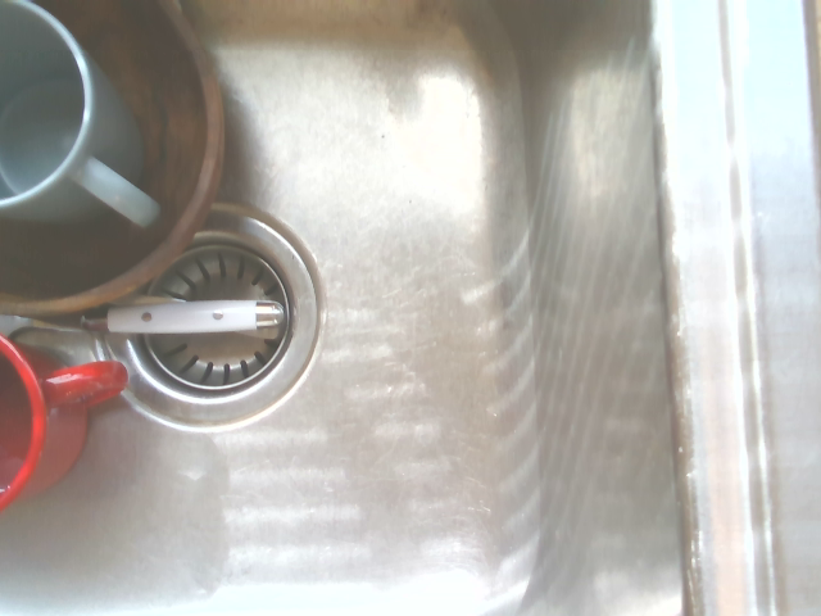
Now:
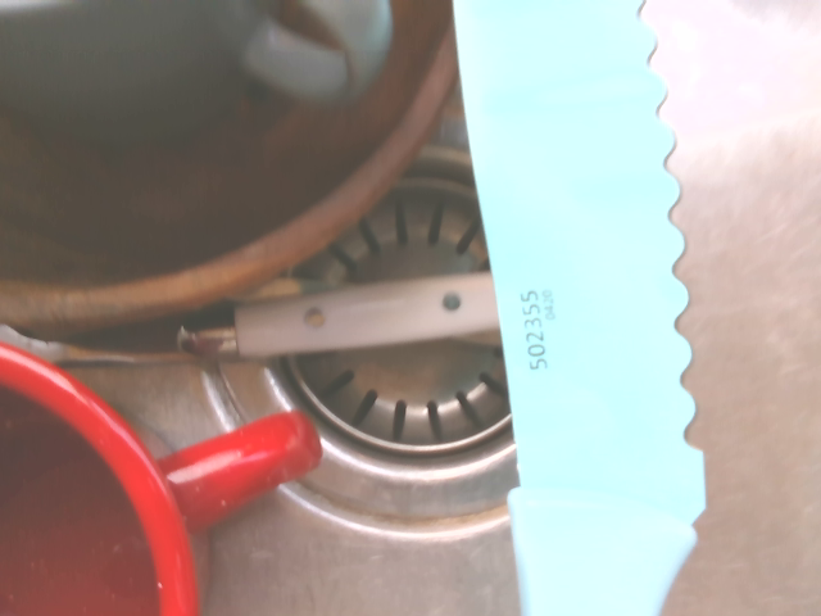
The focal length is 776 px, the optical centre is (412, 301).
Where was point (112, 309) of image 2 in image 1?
[34, 312]
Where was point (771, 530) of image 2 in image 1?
[346, 438]
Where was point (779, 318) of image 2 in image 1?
[363, 338]
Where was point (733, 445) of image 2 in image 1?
[333, 396]
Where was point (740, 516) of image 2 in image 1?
[332, 430]
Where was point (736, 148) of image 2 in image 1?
[353, 253]
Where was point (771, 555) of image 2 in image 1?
[344, 449]
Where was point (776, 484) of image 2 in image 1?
[351, 416]
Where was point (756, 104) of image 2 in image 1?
[365, 232]
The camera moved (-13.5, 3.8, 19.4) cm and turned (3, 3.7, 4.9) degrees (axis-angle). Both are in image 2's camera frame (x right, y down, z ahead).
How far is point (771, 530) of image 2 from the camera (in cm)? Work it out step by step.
Match in image 1: (346, 438)
Lens distortion: small
With the camera's turn undone = (346, 438) rotated by (-3, -3.7, -4.9) degrees = (308, 489)
Shift in x = 308 - 771 = -463 px
Pixels from centre = 308 - 412 = -104 px
Depth = (focal length · move right - pixels from centre · move ahead) / shift = (776 · (-13.5) - (-104) · 19.4) / (-463) = (-10476 - (-2017.6)) / (-463) = -8458.4 / (-463) = 18.3 cm
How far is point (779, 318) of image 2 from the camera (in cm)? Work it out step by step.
Match in image 1: (363, 338)
Lens distortion: small
With the camera's turn undone = (363, 338) rotated by (-3, -3.7, -4.9) degrees = (317, 385)
Shift in x = 317 - 779 = -462 px
Pixels from centre = 317 - 412 = -95 px
Depth = (focal length · move right - pixels from centre · move ahead) / shift = (776 · (-13.5) - (-95) · 19.4) / (-462) = (-10476 - (-1843)) / (-462) = -8633 / (-462) = 18.7 cm
